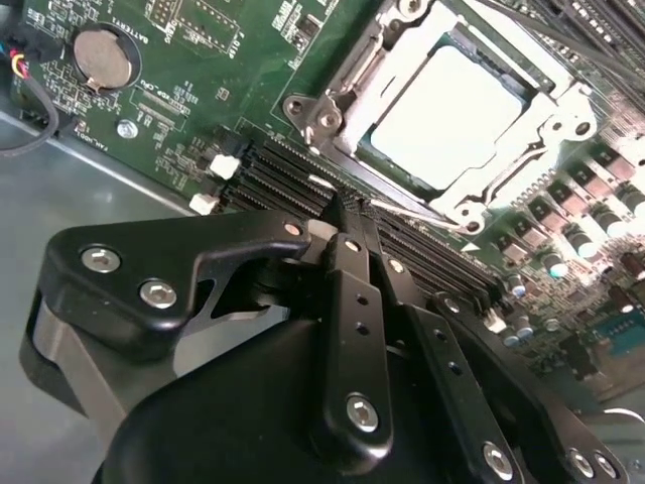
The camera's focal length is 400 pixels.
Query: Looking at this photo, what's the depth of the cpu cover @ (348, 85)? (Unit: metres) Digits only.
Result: 0.140
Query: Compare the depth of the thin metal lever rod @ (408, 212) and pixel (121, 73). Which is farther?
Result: thin metal lever rod @ (408, 212)
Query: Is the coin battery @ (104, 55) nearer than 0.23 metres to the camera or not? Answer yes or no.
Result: Yes
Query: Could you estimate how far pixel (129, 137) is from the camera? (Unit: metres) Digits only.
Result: 0.161
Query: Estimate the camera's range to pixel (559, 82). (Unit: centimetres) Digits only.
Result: 14.0
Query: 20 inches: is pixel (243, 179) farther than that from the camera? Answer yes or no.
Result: No
